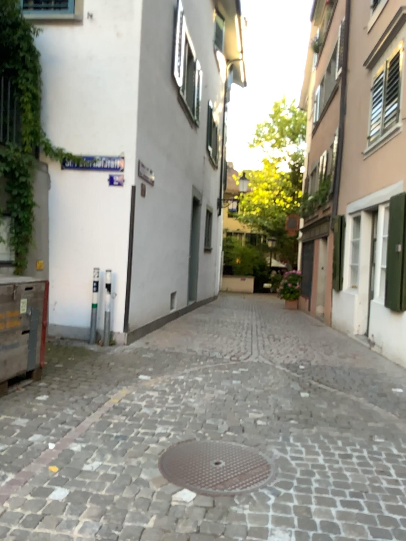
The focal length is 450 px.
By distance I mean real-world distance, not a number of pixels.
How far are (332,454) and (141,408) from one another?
1512 millimetres

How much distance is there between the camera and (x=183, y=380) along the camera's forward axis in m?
4.49

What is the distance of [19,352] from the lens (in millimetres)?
3871

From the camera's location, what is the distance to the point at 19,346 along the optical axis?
3865 mm

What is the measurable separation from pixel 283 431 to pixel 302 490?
2.77 ft

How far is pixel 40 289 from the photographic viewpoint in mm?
4027

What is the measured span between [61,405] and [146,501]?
1540 millimetres

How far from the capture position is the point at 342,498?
2.36 m

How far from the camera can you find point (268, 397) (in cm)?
407

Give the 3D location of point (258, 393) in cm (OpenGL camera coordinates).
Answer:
(52, -121, -418)

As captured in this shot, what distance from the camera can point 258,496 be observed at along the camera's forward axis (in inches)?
92.9

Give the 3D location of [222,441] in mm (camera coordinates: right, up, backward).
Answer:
(136, -1213, -3051)

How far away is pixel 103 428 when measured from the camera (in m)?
3.14

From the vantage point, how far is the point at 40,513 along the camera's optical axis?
2.11 m

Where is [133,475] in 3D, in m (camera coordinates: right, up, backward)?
(-0.39, -1.19, -2.51)
